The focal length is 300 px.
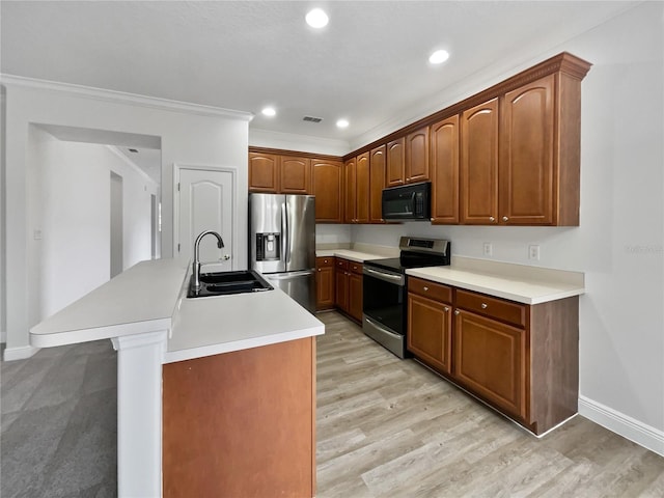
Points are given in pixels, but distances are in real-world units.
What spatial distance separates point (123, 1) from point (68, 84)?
1.70 m

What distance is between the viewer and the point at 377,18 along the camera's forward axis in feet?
6.60

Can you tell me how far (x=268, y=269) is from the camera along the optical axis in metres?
3.91

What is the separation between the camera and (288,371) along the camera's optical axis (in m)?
1.23

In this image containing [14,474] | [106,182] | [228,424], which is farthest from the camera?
[106,182]

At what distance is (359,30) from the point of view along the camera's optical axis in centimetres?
214

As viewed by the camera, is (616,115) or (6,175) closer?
(616,115)

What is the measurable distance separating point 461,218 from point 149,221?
8820 millimetres

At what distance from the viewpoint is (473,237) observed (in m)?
2.94

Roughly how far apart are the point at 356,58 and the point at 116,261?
5.87 meters

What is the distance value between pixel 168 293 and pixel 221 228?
263 centimetres

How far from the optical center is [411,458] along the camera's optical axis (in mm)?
1723

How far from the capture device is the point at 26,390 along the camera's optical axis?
7.95 feet

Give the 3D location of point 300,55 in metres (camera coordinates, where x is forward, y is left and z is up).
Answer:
(2.47, 0.26, 1.59)

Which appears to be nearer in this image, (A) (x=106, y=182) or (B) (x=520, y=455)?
(B) (x=520, y=455)

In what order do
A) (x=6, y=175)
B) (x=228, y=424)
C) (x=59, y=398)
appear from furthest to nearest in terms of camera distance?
(x=6, y=175) → (x=59, y=398) → (x=228, y=424)

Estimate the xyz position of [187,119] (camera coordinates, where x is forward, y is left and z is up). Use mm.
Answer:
(3557, 1705, 1522)

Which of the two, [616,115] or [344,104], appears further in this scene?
[344,104]

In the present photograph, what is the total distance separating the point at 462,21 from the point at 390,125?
81.9 inches

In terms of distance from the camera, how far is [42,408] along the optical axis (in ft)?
7.20

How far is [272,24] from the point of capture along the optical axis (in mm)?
2090

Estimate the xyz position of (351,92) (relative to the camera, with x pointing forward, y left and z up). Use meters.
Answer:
(3.20, -0.20, 1.65)

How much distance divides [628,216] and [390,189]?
2.10m
